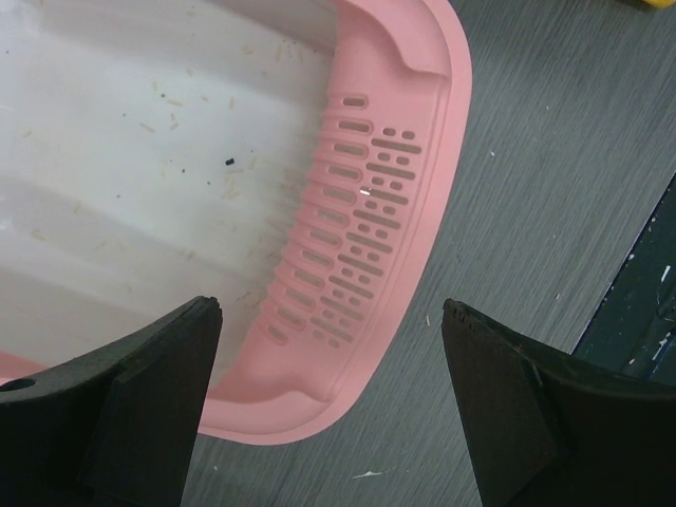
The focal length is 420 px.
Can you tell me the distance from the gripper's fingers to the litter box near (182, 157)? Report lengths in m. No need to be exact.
0.21m
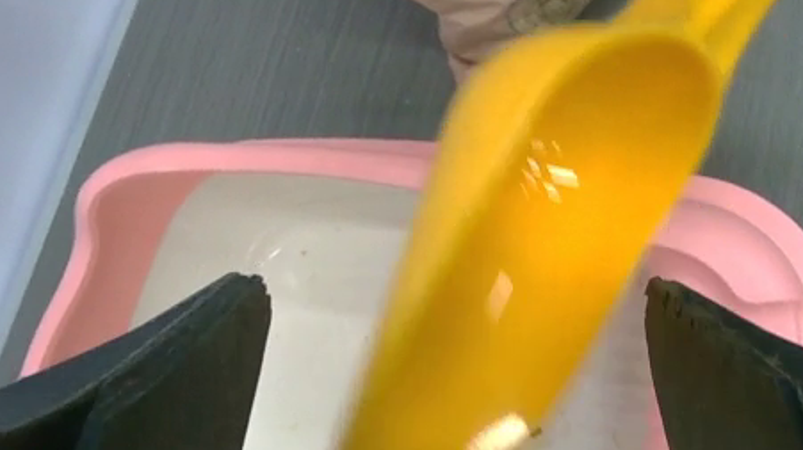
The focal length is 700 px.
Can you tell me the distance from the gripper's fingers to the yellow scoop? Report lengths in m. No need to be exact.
0.04m
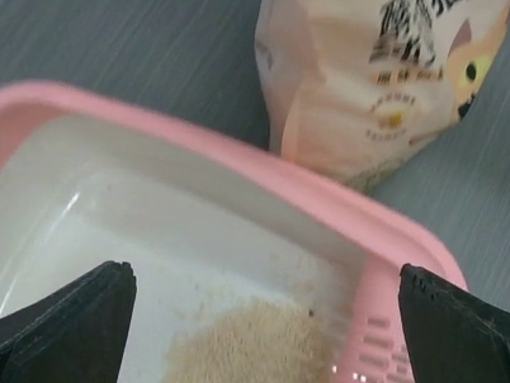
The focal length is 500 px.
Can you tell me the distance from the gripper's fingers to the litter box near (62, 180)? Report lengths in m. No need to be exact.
0.32m
